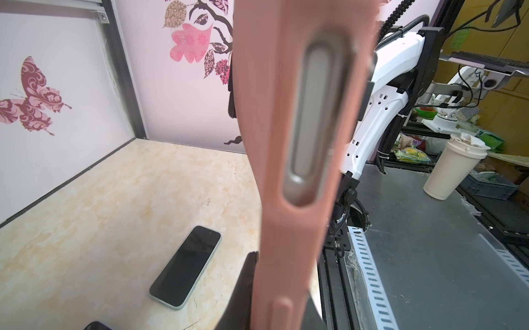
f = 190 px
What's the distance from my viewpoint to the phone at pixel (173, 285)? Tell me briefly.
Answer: The z-distance from the camera to the phone at pixel (173, 285) is 34.1 cm.
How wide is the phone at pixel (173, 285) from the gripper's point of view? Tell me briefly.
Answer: The width across the phone at pixel (173, 285) works out to 7.2 cm.
